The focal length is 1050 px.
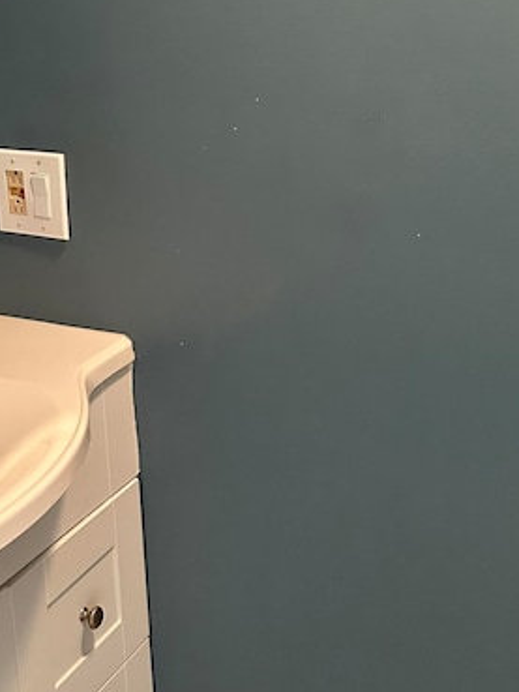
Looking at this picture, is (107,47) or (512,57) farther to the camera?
(107,47)

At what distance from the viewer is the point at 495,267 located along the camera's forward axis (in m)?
1.20

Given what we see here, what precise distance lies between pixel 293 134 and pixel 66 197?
14.4 inches

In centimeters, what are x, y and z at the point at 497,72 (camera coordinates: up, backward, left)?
(30, -112, -26)

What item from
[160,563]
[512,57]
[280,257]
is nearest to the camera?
[512,57]

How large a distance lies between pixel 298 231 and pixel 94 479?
0.44 m

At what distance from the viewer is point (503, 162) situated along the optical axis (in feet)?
3.79

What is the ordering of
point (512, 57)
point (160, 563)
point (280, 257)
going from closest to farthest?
1. point (512, 57)
2. point (280, 257)
3. point (160, 563)

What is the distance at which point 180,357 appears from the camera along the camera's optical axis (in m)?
1.44

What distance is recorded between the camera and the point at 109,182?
1.40 m

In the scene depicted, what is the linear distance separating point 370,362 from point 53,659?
22.2 inches

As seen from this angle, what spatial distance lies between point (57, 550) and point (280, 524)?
304 millimetres

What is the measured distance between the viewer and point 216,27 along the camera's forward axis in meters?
1.26

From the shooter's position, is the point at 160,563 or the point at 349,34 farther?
the point at 160,563

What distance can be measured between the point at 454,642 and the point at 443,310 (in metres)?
0.45

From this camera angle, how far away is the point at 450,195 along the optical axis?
3.93 ft

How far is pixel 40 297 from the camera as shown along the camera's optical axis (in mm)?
1530

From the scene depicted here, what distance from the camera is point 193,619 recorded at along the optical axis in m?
1.60

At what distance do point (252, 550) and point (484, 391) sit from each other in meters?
0.43

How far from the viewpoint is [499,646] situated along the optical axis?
4.49 feet

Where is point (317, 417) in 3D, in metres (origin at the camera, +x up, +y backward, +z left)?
(-0.09, -1.38, -0.07)

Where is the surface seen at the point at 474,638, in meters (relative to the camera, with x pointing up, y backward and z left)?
(-0.36, -1.38, -0.27)
